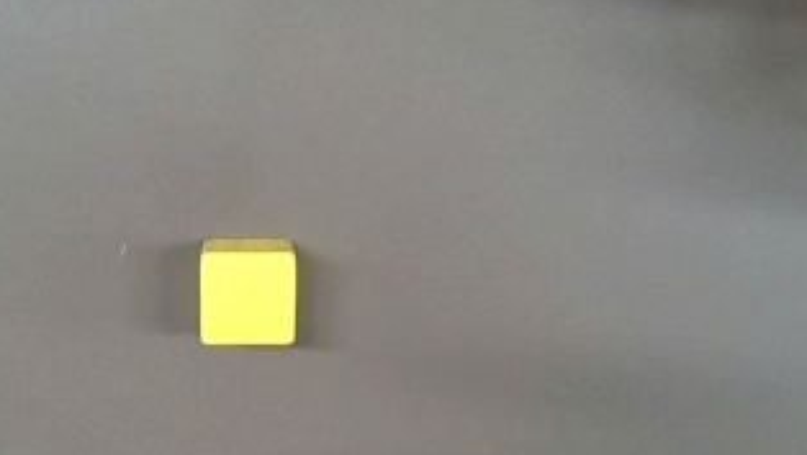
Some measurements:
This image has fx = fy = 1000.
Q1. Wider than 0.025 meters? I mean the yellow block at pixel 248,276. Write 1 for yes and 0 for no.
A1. 1

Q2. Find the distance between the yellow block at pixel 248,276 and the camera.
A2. About 51.8 centimeters.

